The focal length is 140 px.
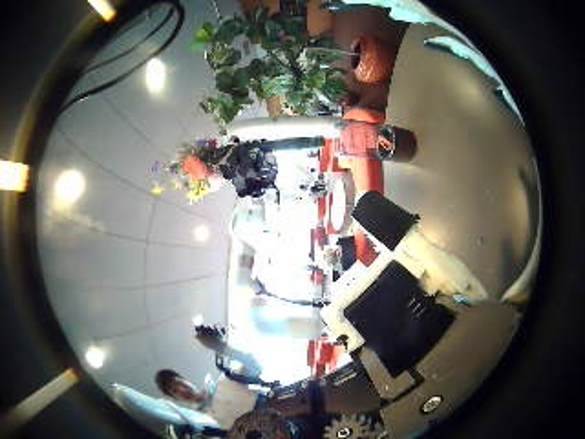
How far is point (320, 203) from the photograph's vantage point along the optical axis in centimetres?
400.0

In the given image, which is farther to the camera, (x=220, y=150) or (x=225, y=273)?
(x=225, y=273)

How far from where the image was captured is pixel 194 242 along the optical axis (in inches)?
77.45

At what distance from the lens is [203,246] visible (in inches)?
85.30

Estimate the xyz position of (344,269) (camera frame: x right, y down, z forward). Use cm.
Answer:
(44.2, 42.0, 99.6)

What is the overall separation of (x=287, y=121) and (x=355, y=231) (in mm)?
2942

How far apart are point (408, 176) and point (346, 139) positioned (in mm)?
249

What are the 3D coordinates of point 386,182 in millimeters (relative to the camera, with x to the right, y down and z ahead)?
(412, -143, 493)

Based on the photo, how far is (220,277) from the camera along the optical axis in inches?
97.69

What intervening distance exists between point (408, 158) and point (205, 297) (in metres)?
2.98

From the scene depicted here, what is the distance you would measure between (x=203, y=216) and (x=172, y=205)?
656mm

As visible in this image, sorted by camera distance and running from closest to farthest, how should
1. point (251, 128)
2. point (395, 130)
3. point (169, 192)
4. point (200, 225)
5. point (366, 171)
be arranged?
point (395, 130) < point (366, 171) < point (169, 192) < point (200, 225) < point (251, 128)

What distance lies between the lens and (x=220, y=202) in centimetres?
266.2

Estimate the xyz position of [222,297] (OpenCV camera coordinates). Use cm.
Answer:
(-135.3, 166.6, 242.2)

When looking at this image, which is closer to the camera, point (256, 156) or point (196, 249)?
point (256, 156)

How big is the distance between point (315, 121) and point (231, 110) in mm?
2328

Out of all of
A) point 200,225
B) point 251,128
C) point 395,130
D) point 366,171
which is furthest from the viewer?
point 251,128

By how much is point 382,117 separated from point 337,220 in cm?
167.5

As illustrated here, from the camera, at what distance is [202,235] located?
2145 millimetres

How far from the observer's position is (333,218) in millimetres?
2557

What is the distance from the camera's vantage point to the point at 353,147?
350 millimetres

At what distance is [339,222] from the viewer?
7.298 feet

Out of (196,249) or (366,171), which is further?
(196,249)
